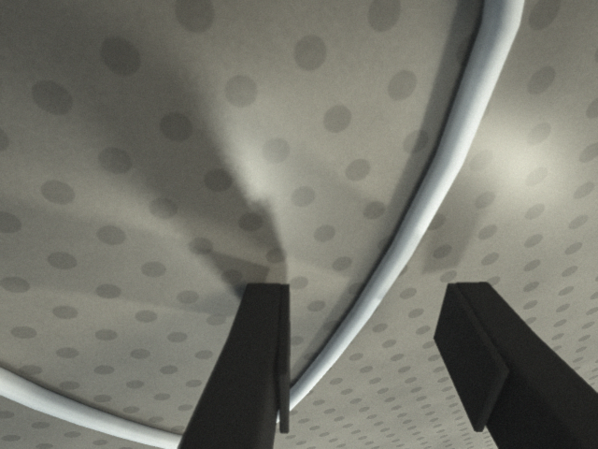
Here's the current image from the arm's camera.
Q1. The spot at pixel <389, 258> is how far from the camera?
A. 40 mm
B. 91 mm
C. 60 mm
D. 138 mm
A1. B

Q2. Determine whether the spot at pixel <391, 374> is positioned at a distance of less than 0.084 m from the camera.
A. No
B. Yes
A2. A

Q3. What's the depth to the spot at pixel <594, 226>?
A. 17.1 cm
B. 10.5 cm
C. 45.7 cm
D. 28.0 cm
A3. B

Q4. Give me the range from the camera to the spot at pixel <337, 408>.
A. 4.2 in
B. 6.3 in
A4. B

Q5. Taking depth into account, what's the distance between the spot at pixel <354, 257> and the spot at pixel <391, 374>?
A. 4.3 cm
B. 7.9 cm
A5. B

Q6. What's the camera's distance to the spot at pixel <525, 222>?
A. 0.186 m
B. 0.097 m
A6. B

